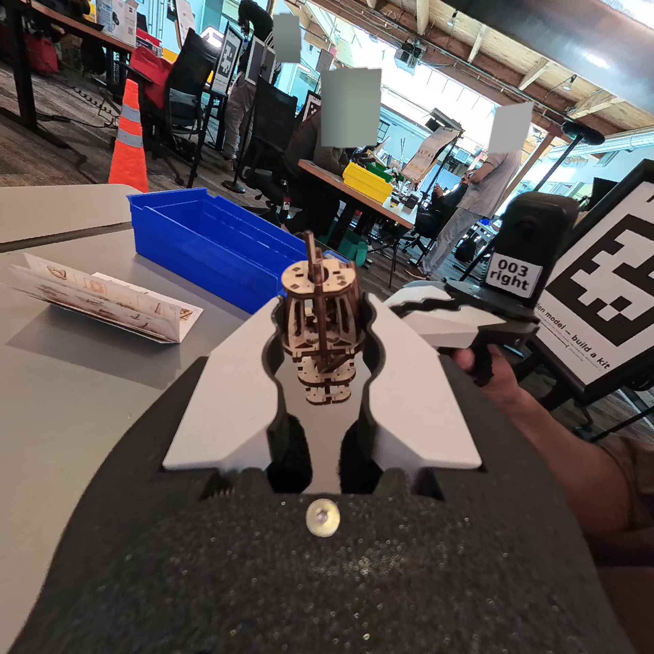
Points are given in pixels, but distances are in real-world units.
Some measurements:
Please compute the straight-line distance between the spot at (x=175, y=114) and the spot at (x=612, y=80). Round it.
Around 169 in, point to point.

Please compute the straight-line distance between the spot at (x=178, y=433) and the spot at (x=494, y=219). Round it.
Around 192 in, point to point.

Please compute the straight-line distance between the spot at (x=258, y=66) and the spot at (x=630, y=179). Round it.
Around 123 in, point to point.

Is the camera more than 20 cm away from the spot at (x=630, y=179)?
Yes

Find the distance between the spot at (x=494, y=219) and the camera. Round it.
I'd say 157 in.

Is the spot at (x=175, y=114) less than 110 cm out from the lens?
No

